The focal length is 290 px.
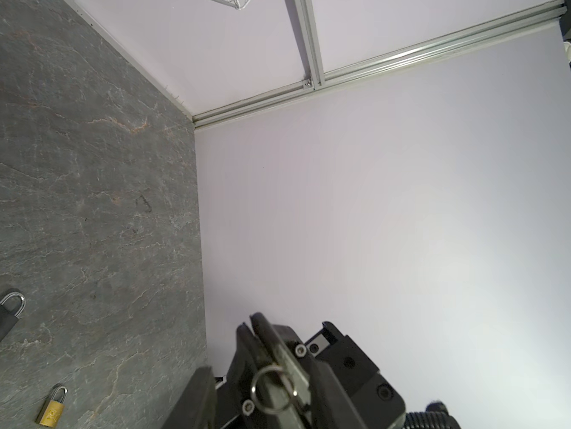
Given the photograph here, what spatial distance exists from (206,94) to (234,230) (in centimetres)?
37.6

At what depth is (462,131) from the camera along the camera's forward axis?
75.4 cm

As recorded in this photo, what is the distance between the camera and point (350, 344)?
178 millimetres

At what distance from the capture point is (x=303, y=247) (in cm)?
78.0

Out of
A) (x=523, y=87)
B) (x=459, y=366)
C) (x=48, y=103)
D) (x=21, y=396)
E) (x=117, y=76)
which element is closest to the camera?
(x=21, y=396)

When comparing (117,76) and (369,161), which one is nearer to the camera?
(117,76)

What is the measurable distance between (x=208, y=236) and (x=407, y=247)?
1.716 ft

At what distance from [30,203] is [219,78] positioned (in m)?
0.554

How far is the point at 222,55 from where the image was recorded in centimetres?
69.6

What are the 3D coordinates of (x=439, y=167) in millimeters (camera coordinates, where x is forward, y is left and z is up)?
(751, -374, 107)

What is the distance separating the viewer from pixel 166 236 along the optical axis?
62.9cm

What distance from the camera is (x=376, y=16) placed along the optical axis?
2.177ft

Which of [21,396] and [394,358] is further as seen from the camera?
[394,358]

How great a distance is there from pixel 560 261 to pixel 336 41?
0.671m

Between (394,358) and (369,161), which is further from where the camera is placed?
(369,161)

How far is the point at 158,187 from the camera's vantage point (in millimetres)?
632

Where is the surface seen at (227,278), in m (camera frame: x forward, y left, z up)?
(0.785, 0.165, -0.169)

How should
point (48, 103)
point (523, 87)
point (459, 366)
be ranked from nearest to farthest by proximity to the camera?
point (48, 103) < point (459, 366) < point (523, 87)

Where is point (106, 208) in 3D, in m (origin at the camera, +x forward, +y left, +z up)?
(0.472, 0.314, 0.009)

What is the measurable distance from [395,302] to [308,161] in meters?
0.404

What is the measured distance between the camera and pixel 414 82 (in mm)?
795

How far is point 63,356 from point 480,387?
80.4 centimetres

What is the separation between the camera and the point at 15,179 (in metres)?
0.335
